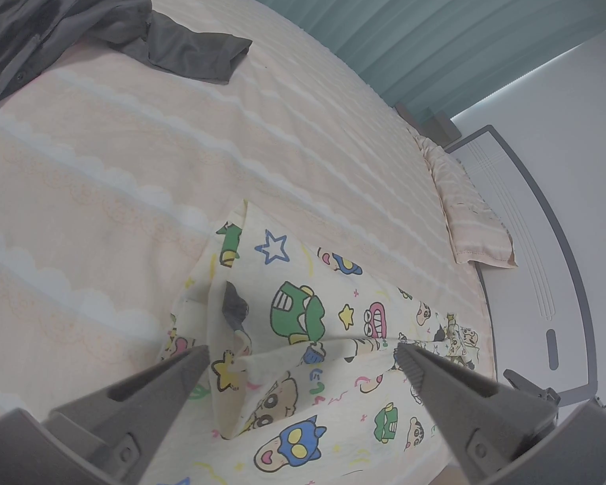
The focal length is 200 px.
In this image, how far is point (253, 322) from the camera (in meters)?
0.12

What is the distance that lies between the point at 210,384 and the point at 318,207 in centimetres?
18.6

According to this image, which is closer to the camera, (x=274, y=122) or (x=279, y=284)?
(x=279, y=284)

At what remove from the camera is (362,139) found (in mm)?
401

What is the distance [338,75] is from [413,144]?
46.8cm

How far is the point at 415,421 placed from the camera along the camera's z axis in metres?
0.18

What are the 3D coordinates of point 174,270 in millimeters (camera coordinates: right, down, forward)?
(-80, 17, 114)

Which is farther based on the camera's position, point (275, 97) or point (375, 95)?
point (375, 95)

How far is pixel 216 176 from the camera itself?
6.17 inches

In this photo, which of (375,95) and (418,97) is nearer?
(375,95)

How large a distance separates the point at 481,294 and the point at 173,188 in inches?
41.50

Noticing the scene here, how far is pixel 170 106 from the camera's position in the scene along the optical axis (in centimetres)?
15.1

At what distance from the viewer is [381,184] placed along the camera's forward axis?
0.36 meters

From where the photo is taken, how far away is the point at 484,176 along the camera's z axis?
874 mm

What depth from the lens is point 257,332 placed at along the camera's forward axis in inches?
4.81

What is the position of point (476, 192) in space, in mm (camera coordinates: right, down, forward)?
(874, -258, 828)

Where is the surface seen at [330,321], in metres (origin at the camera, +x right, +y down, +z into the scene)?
(0.023, 0.065, 0.162)

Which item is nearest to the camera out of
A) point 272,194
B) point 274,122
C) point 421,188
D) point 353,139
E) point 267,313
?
point 267,313

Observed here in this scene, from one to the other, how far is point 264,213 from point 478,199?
42.51 inches

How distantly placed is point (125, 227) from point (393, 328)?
274mm

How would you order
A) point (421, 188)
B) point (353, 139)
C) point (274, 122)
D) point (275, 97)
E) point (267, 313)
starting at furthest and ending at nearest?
point (421, 188) → point (353, 139) → point (275, 97) → point (274, 122) → point (267, 313)

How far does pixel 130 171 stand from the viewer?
114mm

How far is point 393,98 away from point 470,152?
648 mm
